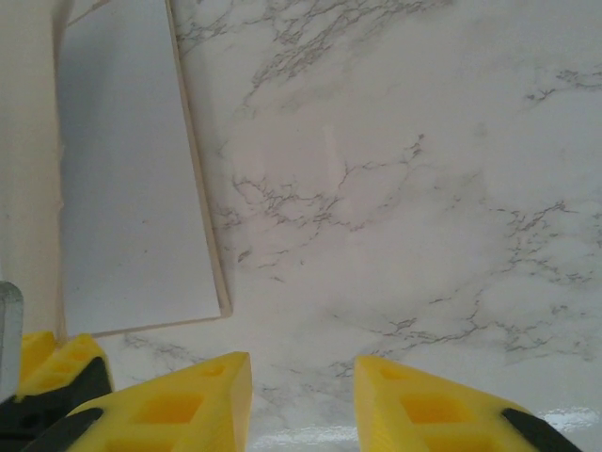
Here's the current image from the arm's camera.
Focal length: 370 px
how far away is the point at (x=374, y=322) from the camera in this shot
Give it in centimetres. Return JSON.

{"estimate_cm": 25.8}

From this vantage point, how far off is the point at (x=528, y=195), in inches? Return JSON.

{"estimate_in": 8.8}

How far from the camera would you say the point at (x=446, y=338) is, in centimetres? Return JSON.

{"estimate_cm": 24.2}

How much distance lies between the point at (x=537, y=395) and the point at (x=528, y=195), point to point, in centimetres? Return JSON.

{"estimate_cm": 12.2}

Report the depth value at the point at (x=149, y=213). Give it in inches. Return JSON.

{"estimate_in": 12.8}

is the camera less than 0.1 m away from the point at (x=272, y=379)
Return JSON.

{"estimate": false}

